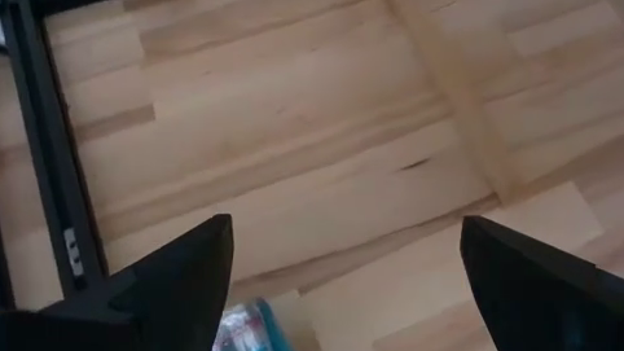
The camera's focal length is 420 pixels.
### depth of the spot at pixel column 470, row 170
[A] 11.0 inches
[B] 22.9 inches
[C] 5.3 inches
[D] 2.5 inches
A

### Find the depth of the spot at pixel column 487, row 273.
[A] 3.8 inches
[B] 13.1 inches
[C] 8.6 inches
[D] 5.7 inches
A

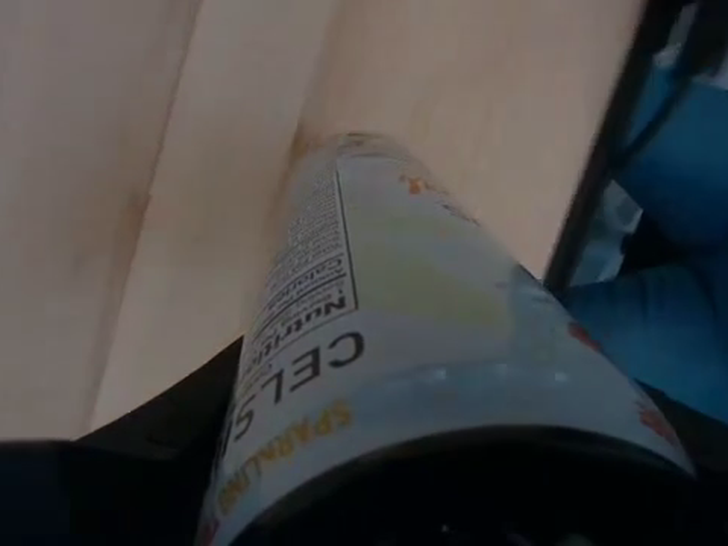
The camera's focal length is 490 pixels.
### depth of the spot at pixel column 155, row 260
[A] 14.2 inches
[B] 7.4 inches
[C] 3.9 inches
B

### Find the depth of the spot at pixel column 70, row 59.
[A] 6.4 inches
[B] 1.7 inches
[C] 3.3 inches
[D] 0.9 inches
A

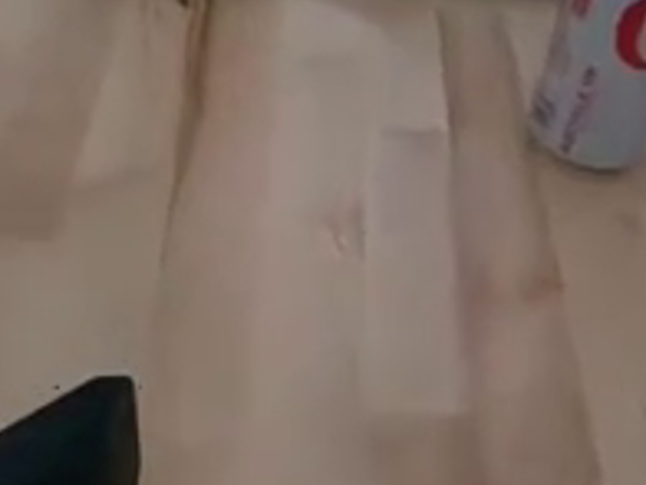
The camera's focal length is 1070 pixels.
### depth of the spot at pixel column 258, row 476
[A] 15.8 inches
[B] 25.0 inches
A

### Find the depth of the spot at pixel column 278, row 136.
[A] 21.7 inches
[B] 37.6 inches
[C] 12.5 inches
A

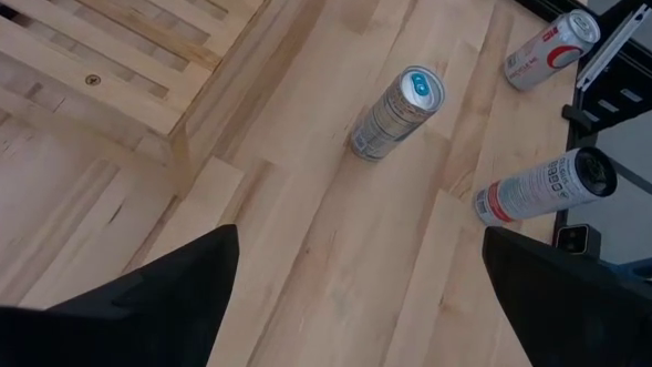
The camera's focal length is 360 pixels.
### depth of the spot at pixel column 283, row 320
[A] 7.6 inches
[B] 28.8 inches
[C] 3.9 inches
[D] 14.8 inches
D

### Find the depth of the spot at pixel column 537, row 328.
[A] 1.0 inches
[B] 3.3 inches
[C] 1.8 inches
[D] 6.1 inches
B

